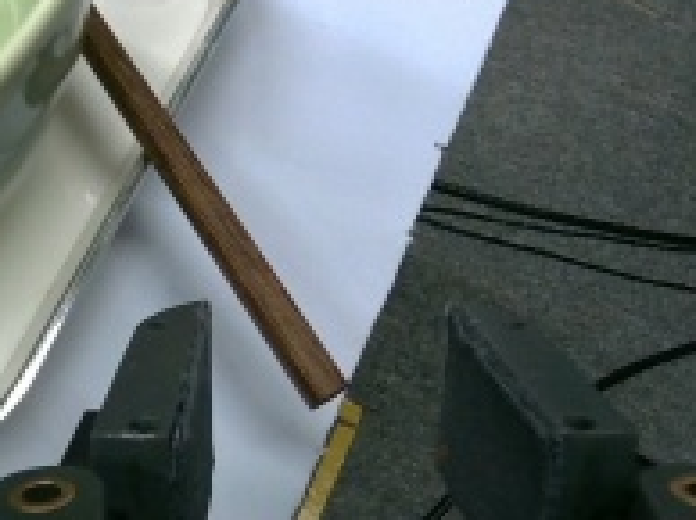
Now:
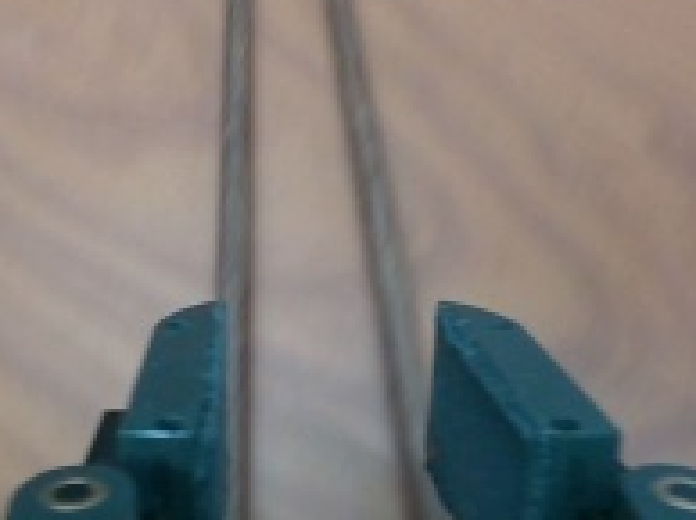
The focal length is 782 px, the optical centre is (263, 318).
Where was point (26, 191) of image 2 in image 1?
out of view
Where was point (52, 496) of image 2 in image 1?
on the gripper
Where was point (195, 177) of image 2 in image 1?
out of view
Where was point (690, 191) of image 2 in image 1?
out of view
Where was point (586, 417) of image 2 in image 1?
on the gripper
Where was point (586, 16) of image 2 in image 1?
out of view
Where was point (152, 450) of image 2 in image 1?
on the gripper
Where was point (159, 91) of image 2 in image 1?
out of view
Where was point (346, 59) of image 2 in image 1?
out of view
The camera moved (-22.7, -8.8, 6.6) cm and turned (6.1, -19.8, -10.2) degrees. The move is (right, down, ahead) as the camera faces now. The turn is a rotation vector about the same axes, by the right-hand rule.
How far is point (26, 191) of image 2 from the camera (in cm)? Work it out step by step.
Match in image 1: out of view, so can't triangulate
Depth ≈ 17.6 cm
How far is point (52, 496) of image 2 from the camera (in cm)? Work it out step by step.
Match in image 1: it moves with the camera, so can't triangulate
Depth ≈ 6.9 cm
